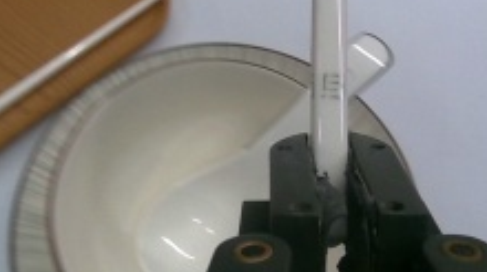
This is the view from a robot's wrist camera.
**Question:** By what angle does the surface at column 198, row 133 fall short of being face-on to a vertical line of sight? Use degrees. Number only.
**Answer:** 29

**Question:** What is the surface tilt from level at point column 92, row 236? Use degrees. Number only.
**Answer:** 22

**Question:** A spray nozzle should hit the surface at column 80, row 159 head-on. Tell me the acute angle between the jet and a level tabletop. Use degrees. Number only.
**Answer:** 50

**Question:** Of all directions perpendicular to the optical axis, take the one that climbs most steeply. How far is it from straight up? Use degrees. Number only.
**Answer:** 65

